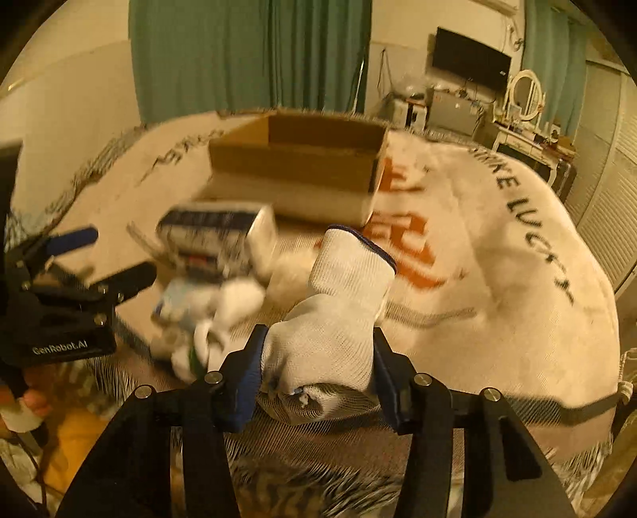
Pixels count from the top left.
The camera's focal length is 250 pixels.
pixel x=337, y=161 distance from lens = 9.4in
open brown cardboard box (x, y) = x=295, y=175
